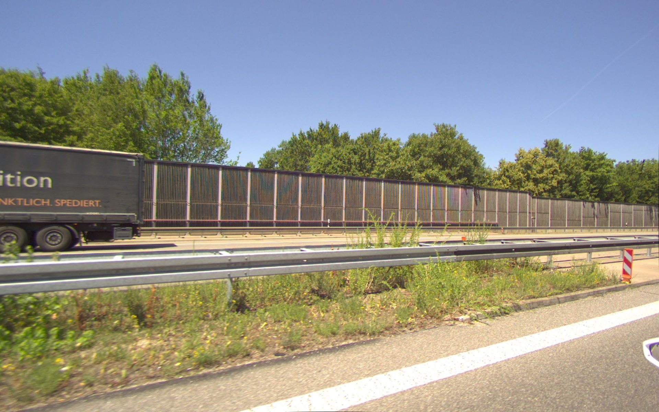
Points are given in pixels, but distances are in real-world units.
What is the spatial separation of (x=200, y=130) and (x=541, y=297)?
25.0 meters

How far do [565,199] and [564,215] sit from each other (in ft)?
6.92

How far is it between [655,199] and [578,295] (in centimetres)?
7574

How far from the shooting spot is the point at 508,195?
39.3 m

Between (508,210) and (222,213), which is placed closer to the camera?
(222,213)

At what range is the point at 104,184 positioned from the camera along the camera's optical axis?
1386 centimetres

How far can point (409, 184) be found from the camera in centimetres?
3194

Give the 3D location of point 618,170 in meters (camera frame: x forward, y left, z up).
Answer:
(58.55, -49.67, 6.41)

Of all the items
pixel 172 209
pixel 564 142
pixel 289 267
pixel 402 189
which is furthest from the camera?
pixel 564 142

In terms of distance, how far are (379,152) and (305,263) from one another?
35.3 m

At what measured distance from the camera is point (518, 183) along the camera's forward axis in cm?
4692

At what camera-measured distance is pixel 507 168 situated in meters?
46.3

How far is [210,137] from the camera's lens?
29704 millimetres

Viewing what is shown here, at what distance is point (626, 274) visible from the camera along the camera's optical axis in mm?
7514

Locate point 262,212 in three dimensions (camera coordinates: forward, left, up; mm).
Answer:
(24868, 5114, -299)

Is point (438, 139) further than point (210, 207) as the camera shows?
Yes

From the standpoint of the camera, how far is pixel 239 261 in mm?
4557

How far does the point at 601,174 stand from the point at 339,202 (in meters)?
45.3

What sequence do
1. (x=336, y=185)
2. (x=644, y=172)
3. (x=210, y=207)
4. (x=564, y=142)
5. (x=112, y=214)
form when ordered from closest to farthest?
(x=112, y=214), (x=210, y=207), (x=336, y=185), (x=564, y=142), (x=644, y=172)

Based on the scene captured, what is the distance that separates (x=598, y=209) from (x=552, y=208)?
12632mm

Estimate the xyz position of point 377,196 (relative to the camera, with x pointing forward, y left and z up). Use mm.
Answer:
(29949, -3980, 995)

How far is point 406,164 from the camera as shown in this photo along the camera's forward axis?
36.3m
